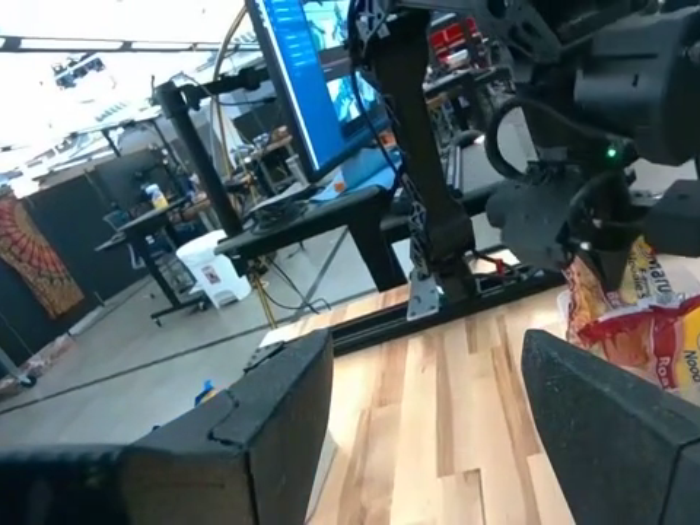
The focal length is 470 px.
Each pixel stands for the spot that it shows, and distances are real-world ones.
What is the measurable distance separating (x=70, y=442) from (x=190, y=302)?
168.9cm

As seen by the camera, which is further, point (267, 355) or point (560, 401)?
point (267, 355)

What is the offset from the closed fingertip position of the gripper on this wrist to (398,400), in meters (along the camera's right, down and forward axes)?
(0.042, 0.148, 0.465)

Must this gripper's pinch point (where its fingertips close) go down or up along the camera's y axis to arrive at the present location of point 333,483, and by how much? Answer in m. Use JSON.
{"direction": "down", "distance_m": 0.213}

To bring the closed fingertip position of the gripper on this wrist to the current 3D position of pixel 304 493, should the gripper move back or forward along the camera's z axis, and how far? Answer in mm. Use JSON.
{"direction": "back", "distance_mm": 23}

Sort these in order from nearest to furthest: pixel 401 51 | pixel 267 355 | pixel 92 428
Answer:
pixel 401 51 → pixel 267 355 → pixel 92 428

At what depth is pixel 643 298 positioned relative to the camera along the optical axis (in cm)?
33.6

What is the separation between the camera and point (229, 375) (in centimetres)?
297.6

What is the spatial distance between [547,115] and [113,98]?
5.74m

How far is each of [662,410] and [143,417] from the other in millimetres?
3316

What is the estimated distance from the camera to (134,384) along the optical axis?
11.572ft

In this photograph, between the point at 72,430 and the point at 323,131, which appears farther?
the point at 72,430

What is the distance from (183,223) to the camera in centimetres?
467.8

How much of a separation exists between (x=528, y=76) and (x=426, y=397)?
381mm

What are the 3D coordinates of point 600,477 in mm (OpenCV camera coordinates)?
(40, 34, 72)

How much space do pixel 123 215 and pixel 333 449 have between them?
4.45 metres

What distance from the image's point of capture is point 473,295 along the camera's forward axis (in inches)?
26.76

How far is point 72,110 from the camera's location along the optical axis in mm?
5111

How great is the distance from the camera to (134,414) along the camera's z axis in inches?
120.68

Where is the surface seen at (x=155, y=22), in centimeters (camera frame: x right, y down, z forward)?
(-186.2, -230.8, 468.8)

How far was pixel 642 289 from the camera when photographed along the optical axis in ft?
1.17

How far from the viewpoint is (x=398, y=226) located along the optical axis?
42.06 inches

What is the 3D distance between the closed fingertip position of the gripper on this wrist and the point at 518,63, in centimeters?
26.3

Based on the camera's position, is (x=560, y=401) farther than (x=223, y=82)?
No

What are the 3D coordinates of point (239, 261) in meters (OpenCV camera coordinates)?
(-0.279, -0.002, 1.238)

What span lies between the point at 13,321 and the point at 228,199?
476.4cm

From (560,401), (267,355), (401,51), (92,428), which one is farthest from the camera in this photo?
(92,428)
